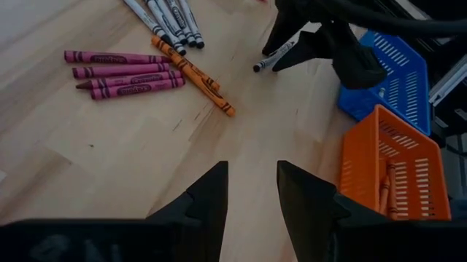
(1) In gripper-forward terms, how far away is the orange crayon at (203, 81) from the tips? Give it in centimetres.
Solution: Depth-wise, along the approach, the orange crayon at (203, 81) lies in front of the fingers by 14.4 cm.
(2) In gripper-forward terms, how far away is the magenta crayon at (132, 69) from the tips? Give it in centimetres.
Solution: Depth-wise, along the approach, the magenta crayon at (132, 69) lies in front of the fingers by 12.3 cm.
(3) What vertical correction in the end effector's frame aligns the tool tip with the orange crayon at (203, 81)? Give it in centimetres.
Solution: The up/down offset of the orange crayon at (203, 81) from the tool axis, in gripper coordinates, is 2.4 cm up.
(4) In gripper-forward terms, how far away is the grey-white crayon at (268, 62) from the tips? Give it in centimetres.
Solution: Depth-wise, along the approach, the grey-white crayon at (268, 62) lies in front of the fingers by 21.2 cm.
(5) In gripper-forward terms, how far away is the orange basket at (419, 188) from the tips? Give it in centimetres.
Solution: Depth-wise, along the approach, the orange basket at (419, 188) lies in front of the fingers by 15.1 cm.
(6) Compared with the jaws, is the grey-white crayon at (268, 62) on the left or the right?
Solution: With respect to the fingers, the grey-white crayon at (268, 62) is located on the right.
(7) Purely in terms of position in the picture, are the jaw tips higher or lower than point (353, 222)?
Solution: The jaw tips are higher in the picture.
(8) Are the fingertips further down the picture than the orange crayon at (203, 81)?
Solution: Yes.
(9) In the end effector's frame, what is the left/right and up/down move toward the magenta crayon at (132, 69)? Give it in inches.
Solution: To center the magenta crayon at (132, 69) on the tool axis, the gripper moves 4.1 in to the left and 1.5 in up.
